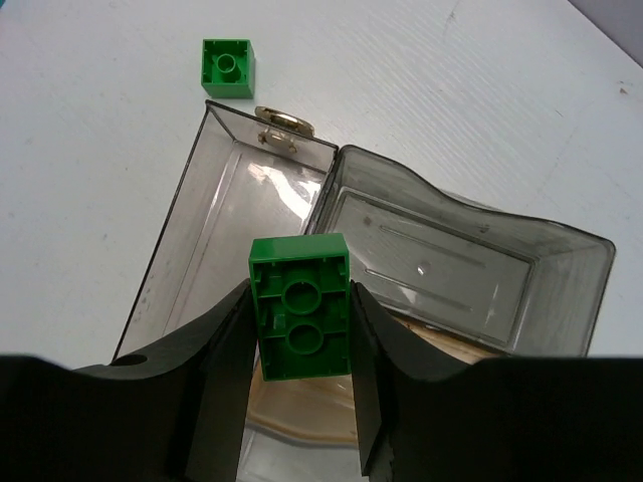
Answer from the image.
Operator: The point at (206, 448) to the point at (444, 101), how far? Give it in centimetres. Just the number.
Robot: 27.4
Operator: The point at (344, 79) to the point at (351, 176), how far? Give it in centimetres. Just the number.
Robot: 8.2
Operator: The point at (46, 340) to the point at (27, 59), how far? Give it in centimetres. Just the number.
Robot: 20.6
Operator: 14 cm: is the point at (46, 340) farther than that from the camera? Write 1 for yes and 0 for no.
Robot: 1
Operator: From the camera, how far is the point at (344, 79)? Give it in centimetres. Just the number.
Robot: 28.2
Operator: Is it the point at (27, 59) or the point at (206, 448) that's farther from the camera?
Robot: point at (27, 59)
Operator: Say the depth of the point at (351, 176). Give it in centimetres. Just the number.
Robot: 25.1
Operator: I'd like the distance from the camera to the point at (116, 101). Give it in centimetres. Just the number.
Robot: 28.4
